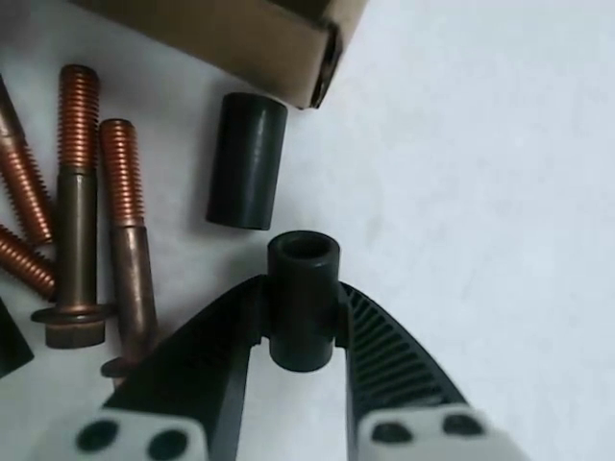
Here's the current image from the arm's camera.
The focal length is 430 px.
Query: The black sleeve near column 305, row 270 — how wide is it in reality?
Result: 2.1 centimeters
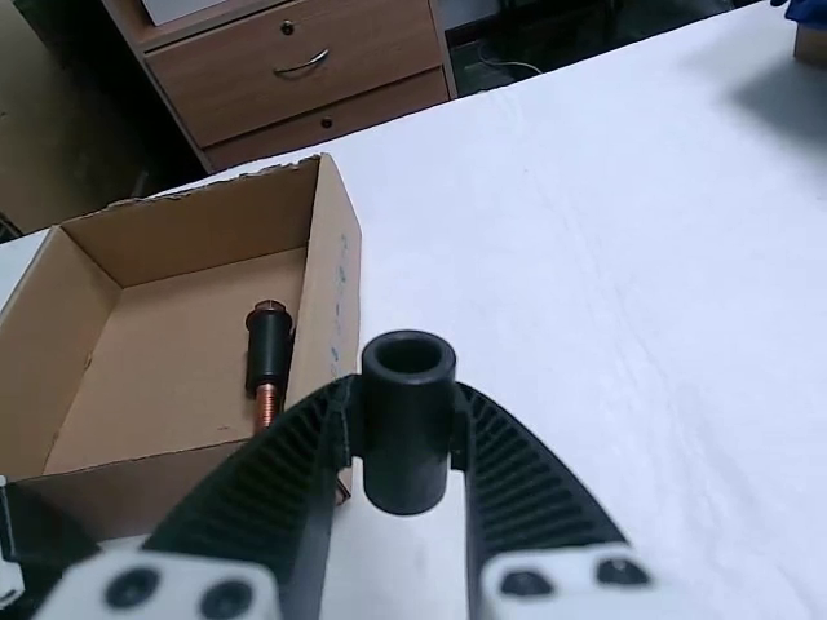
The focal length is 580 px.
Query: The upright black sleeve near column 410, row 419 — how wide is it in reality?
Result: 2.2 centimeters
